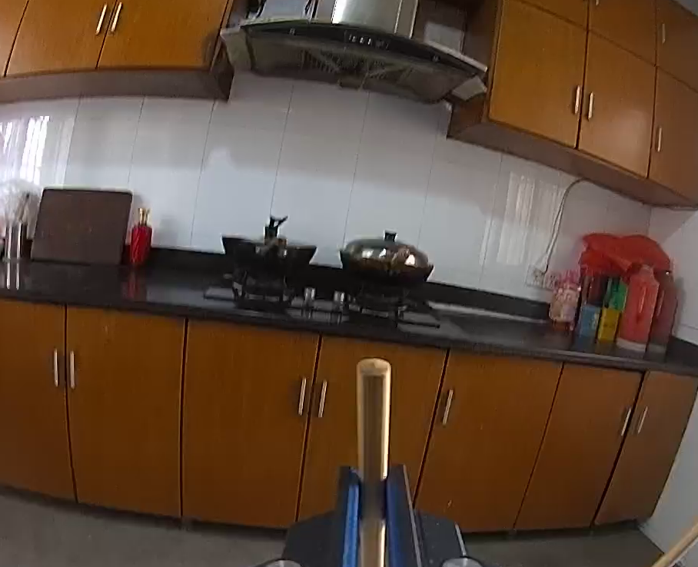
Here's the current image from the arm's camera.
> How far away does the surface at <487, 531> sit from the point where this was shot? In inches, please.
62.6 in.
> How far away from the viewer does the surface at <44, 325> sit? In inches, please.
47.5 in.
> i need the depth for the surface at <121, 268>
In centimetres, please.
165.8 cm.
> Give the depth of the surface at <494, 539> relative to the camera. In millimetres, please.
1539 mm.
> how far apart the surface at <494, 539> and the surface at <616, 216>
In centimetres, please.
158.9 cm.
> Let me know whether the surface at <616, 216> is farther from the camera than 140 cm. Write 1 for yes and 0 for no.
1
